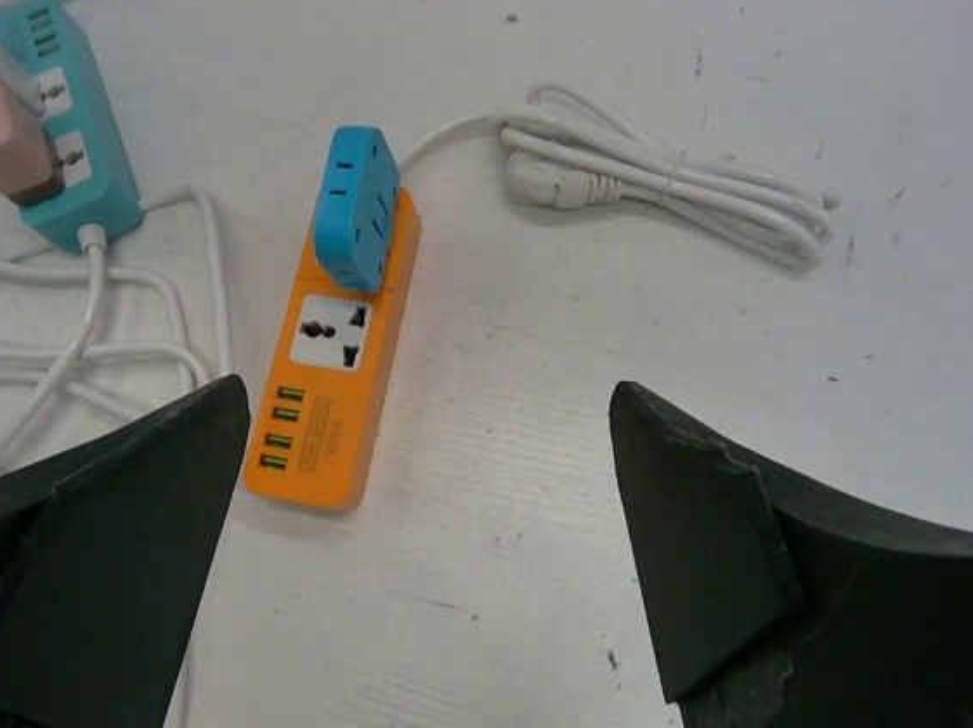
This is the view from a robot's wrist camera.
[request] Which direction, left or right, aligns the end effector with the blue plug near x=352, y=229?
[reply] left
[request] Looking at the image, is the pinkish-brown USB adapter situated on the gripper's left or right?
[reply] left
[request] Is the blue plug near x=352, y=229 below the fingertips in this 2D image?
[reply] no
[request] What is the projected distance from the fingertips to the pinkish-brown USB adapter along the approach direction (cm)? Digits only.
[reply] 18
